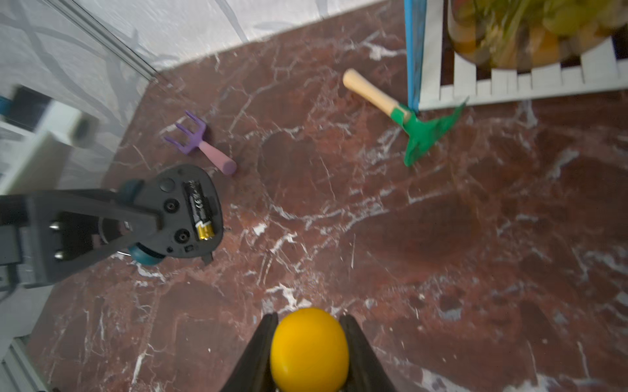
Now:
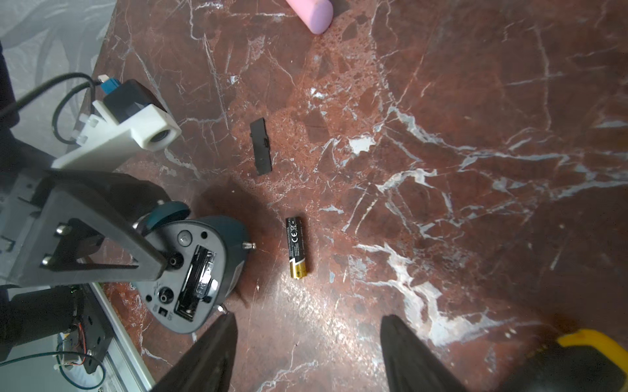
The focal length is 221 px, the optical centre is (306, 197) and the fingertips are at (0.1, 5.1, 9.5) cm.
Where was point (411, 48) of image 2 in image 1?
[275, 173]
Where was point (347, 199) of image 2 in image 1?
[257, 263]
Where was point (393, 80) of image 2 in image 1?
[270, 191]
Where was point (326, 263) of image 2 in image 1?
[250, 310]
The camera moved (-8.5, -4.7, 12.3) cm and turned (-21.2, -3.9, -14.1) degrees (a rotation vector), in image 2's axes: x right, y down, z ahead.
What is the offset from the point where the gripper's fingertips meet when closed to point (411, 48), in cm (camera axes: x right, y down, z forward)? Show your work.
Same point in image 1: (275, 173)
Lens distortion: small
With the camera's turn undone = (275, 173) rotated by (21.2, 3.9, 14.1) degrees = (306, 78)
Disparity in x = 306 - 411 = -105 px
Pixels from centre = 306 - 306 = 0 px
Depth = (focal length * move right - pixels from centre * move ahead) / disparity = (221 * (-8.5) - 0 * 12.3) / (-105) = (-1878.5 - 0) / (-105) = -1878.5 / (-105) = 17.9 cm
Right of the camera: about 8.5 cm
Down from the camera: about -11.3 cm
From the fingertips = (right, down, depth) - fingertips = (8.5, -11.3, 17.9) - (0.1, 5.1, 9.5) = (8.4, -16.4, 8.4) cm
Would closing now pinch that exact spot? no
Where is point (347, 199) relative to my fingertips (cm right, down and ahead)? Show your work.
Same point in image 1: (257, 263)
Lens distortion: small
With the camera's turn undone = (257, 263) rotated by (21.2, 3.9, 14.1) degrees = (270, 168)
Disparity in x = 270 - 347 = -77 px
Pixels from centre = 270 - 306 = -36 px
Depth = (focal length * move right - pixels from centre * move ahead) / disparity = (221 * (-8.5) - (-36) * 12.3) / (-77) = (-1878.5 - (-442.8)) / (-77) = -1435.7 / (-77) = 18.6 cm
Right of the camera = (x - centre x) * depth / focal length = (347 - 306) * 18.6 / 221 = 3.5 cm
Down from the camera = (y - centre y) * depth / focal length = (199 - 197) * 18.6 / 221 = 0.2 cm
From the fingertips = (right, down, depth) - fingertips = (3.5, 0.2, 18.6) - (0.1, 5.1, 9.5) = (3.4, -4.9, 9.1) cm
Would closing now pinch that exact spot? no
